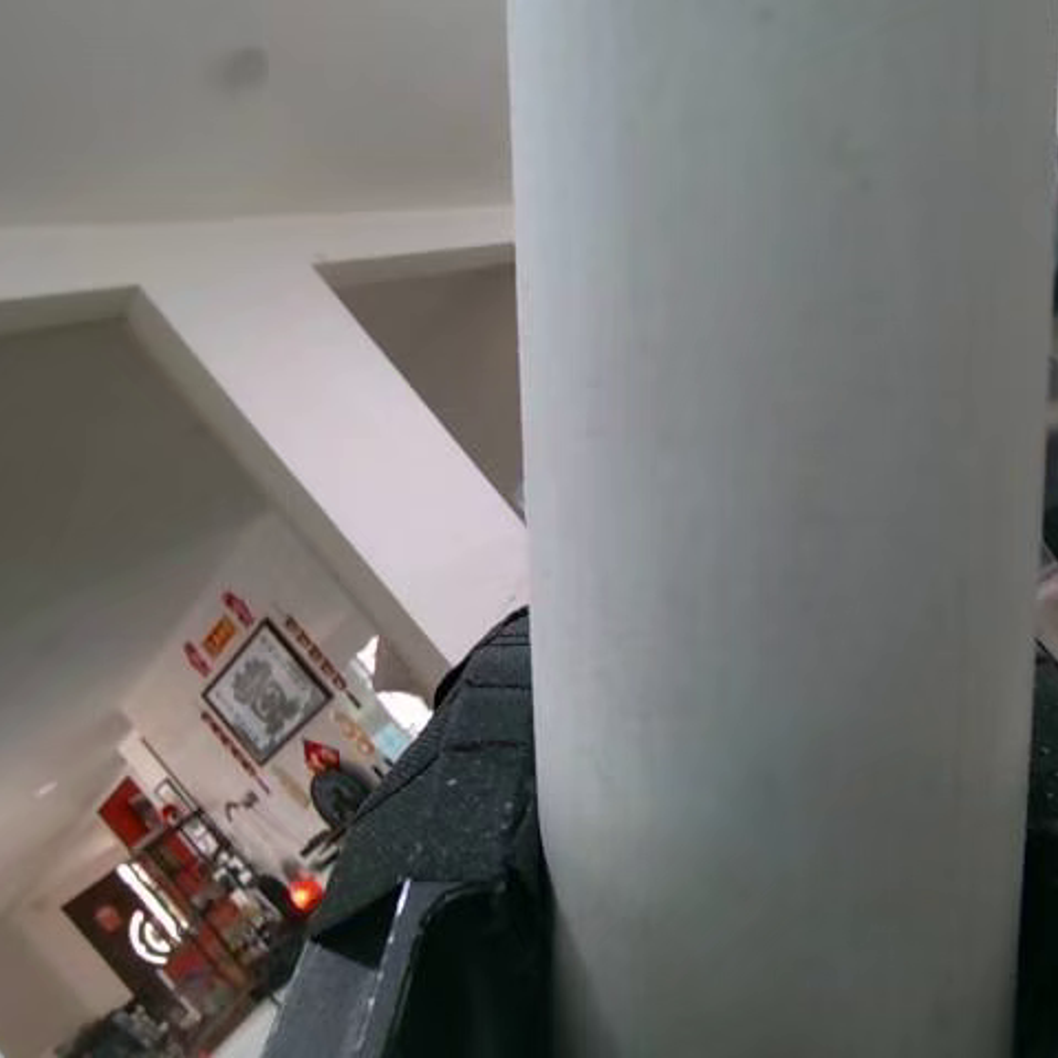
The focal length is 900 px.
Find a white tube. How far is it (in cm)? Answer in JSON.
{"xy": [781, 199], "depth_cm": 5.2}
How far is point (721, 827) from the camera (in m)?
0.05
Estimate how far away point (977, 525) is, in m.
0.06
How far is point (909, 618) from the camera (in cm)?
5.3
